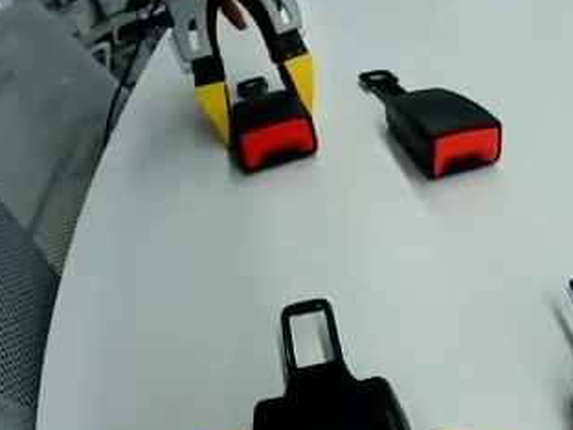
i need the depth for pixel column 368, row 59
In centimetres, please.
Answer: I'd estimate 36.8 centimetres.
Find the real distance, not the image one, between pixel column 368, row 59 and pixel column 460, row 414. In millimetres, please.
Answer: Estimated: 342 millimetres.
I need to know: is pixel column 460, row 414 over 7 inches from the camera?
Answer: No
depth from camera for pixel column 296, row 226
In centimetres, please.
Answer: The depth is 20.7 centimetres.
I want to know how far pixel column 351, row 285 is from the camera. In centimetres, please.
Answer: About 17.1 centimetres.
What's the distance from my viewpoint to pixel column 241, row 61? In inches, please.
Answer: Its depth is about 17.3 inches.
